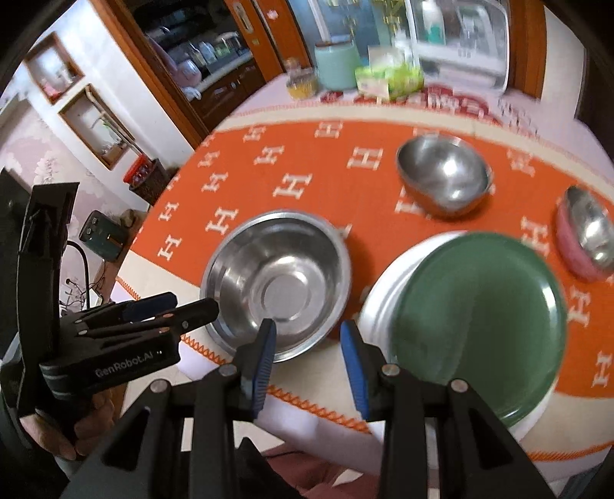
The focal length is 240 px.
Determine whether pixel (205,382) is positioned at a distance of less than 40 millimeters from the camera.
no
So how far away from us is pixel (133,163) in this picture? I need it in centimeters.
112.4 centimeters
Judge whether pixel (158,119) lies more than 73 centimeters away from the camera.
yes
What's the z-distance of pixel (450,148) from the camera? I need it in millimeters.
221 millimeters
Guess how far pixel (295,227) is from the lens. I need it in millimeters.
239 millimeters
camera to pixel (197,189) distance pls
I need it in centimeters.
41.3 centimeters
